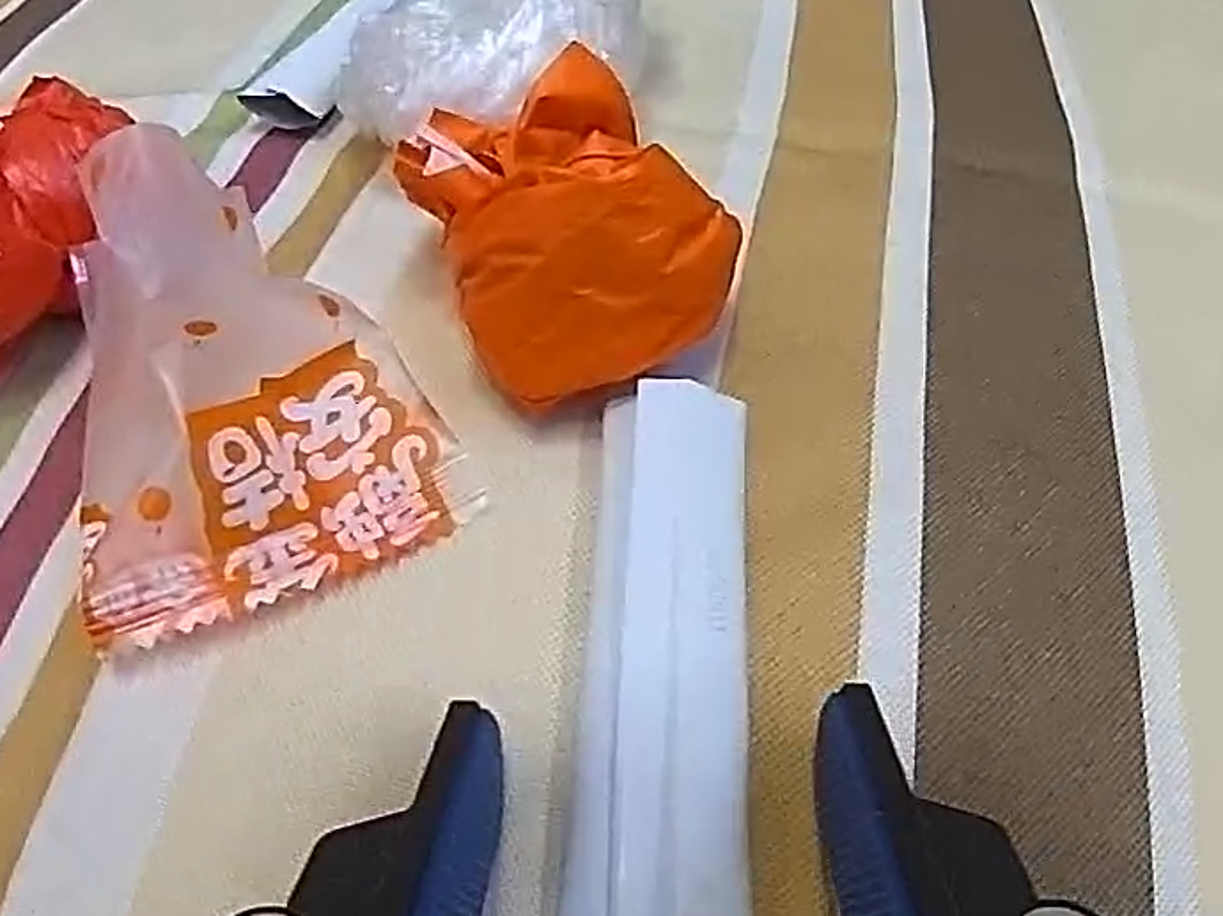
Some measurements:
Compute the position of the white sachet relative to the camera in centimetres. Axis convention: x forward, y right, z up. 12.4, 0.1, -2.6
